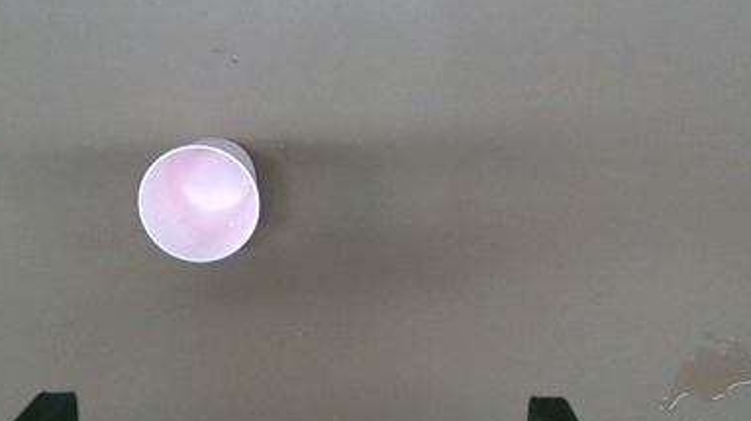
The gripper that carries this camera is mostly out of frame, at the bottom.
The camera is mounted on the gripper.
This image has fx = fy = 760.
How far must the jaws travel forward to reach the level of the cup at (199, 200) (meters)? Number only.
0.392

